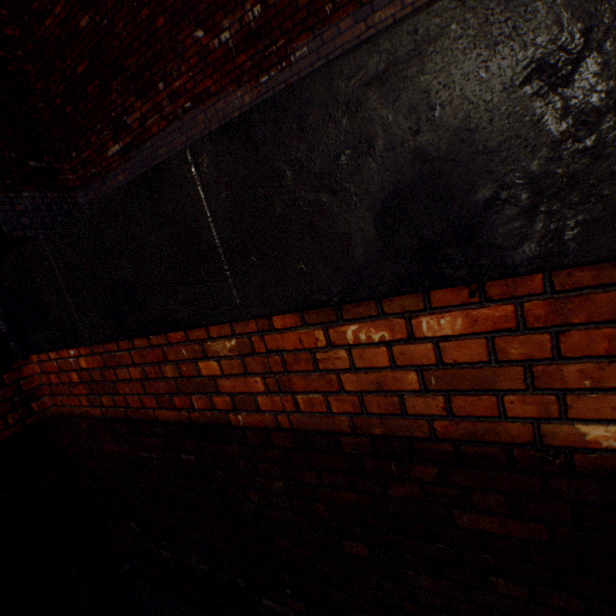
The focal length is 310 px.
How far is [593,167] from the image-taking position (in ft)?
2.25

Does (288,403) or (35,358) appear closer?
(288,403)

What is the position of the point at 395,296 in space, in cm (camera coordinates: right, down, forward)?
(29, -4, 104)

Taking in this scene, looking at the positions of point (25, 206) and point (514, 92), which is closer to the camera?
point (514, 92)

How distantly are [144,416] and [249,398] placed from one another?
3.09 feet

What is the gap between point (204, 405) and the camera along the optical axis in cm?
168

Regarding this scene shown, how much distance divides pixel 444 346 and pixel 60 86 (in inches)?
253

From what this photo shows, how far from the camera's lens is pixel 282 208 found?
1047 millimetres

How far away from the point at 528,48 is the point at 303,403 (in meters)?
1.30

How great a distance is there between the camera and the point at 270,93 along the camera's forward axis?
325cm

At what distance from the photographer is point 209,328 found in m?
1.48

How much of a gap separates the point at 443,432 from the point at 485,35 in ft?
3.76

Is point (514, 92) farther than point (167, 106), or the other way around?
point (167, 106)

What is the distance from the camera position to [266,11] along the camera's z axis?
3027mm

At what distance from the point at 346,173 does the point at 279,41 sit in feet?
10.2

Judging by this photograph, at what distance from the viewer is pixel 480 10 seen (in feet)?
2.26

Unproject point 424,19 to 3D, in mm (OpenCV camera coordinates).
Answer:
(279, -688, 735)

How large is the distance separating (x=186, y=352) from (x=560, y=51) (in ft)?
5.58

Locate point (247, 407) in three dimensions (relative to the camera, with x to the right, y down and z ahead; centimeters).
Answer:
(-30, 49, 153)

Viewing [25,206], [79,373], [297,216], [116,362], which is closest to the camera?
[297,216]

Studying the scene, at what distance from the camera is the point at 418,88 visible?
0.78 m

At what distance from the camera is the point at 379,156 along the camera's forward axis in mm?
867

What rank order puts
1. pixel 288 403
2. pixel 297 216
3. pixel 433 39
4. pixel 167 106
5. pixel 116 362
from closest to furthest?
1. pixel 433 39
2. pixel 297 216
3. pixel 288 403
4. pixel 116 362
5. pixel 167 106
